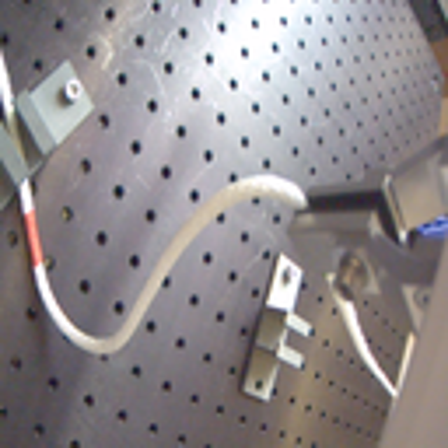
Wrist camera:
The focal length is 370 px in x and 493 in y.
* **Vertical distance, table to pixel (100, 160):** 0.0 in
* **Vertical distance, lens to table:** 8.8 in
